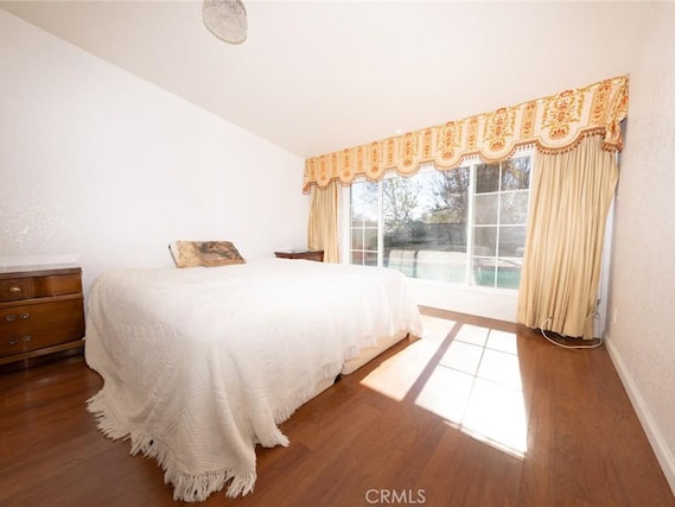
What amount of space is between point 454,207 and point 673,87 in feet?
6.25

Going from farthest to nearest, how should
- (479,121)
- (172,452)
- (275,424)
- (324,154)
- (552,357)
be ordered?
1. (324,154)
2. (479,121)
3. (552,357)
4. (275,424)
5. (172,452)

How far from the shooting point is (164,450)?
110 cm

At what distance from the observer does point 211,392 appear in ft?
3.21

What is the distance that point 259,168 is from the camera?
3565 mm

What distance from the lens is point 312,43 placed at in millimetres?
2002

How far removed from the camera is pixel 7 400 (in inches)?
62.0

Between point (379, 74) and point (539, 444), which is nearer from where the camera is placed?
point (539, 444)

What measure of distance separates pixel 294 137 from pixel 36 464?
3.44m

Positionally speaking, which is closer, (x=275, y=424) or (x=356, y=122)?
(x=275, y=424)

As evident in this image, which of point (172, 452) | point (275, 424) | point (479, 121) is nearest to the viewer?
point (172, 452)

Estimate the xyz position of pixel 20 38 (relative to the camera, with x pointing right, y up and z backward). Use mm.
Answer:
(-2406, 1637, -2079)

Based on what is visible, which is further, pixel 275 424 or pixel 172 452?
pixel 275 424

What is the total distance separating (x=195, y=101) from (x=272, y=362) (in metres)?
2.98

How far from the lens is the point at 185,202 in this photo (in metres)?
2.90

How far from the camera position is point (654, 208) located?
1366 millimetres

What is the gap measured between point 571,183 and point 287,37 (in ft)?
8.54

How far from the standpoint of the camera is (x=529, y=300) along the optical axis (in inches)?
94.8

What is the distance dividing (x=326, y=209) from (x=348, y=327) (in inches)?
106

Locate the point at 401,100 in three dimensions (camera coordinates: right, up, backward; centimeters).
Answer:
(63, 148, -251)

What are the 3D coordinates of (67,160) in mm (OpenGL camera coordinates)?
(-2236, 769, -2252)

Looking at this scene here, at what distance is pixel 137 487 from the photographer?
3.37 feet

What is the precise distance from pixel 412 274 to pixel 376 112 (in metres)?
2.06
